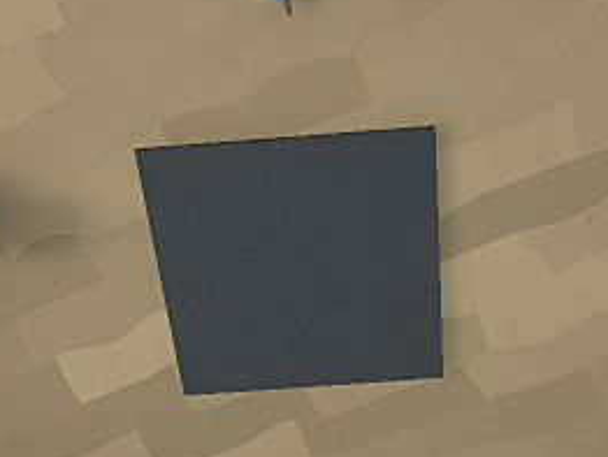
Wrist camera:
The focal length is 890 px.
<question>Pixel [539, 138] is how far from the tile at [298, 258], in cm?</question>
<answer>8.1 centimetres</answer>
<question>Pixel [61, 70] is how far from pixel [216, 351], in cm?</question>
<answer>9.9 centimetres</answer>
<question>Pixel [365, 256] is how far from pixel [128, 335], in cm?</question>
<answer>8.2 centimetres</answer>
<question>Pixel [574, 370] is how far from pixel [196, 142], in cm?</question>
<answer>14.4 centimetres</answer>
